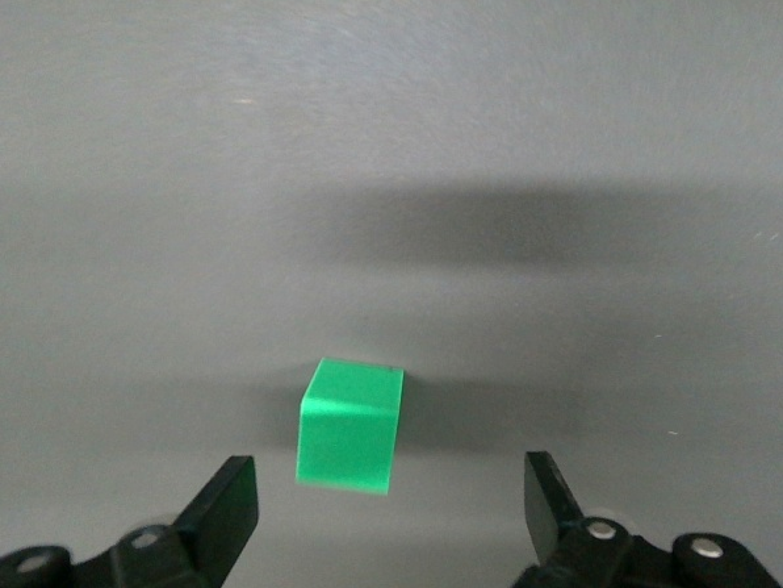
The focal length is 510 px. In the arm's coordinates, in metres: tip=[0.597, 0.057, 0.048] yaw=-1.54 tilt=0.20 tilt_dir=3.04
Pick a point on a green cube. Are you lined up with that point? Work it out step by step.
Green cube: pixel (350, 425)
Where the gripper would land: (396, 460)
Error right in the image ≈ -0.016 m
Error up in the image ≈ 0.013 m
Image right, in the arm's axes = (cos(yaw), sin(yaw)) = (cos(-1.54), sin(-1.54)) = (0.031, -1.000)
Image up, in the arm's axes = (-sin(yaw), cos(yaw)) = (1.000, 0.031)
Move = error right × image right + error up × image up = -0.016 × (0.031, -1.000) + 0.013 × (1.000, 0.031) = (0.013, 0.016) m
Target = tip + move = (0.597, 0.057) + (0.013, 0.016) = (0.610, 0.073) m
Distance to move = √(0.013² + 0.016²) = 0.021 m
Lined up (within 0.02 m)? 0.021 ≥ 0.02, so no
